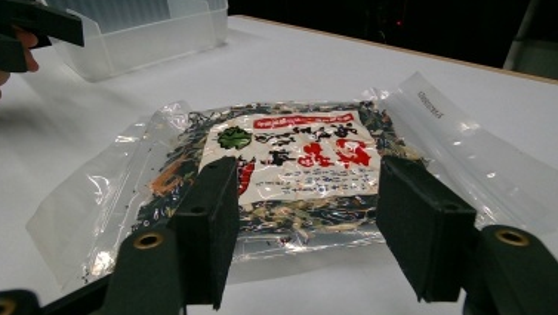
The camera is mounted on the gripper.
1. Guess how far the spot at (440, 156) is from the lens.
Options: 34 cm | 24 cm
24 cm
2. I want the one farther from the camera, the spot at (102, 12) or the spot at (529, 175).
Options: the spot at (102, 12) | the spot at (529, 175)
the spot at (102, 12)
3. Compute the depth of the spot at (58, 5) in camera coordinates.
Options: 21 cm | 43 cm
43 cm
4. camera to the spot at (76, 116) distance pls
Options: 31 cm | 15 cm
31 cm
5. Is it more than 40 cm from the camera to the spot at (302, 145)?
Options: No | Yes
No
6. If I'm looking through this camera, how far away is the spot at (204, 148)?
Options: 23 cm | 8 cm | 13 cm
23 cm
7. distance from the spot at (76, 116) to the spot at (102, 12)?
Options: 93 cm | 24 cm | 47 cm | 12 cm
24 cm
